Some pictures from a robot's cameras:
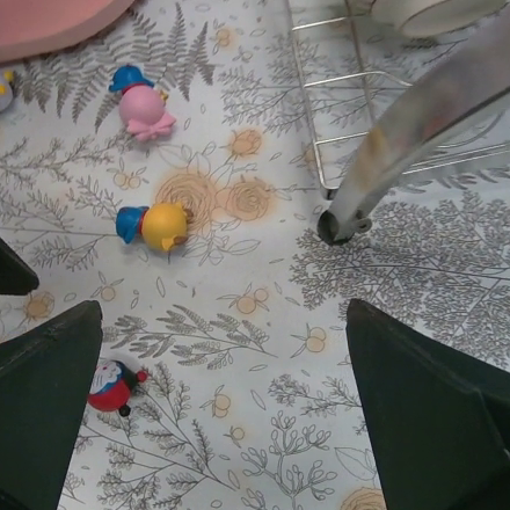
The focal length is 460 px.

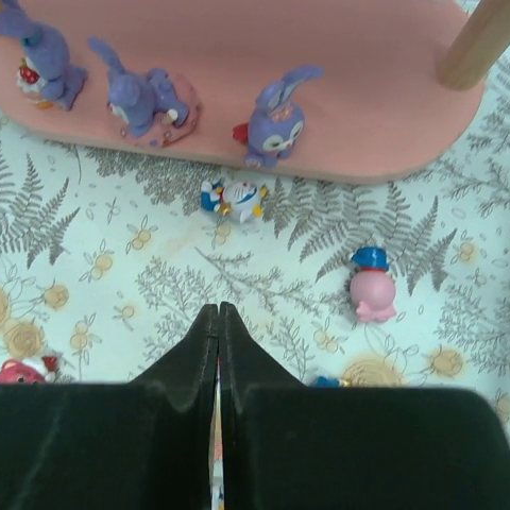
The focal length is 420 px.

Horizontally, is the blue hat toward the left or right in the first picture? left
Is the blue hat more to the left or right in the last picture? right
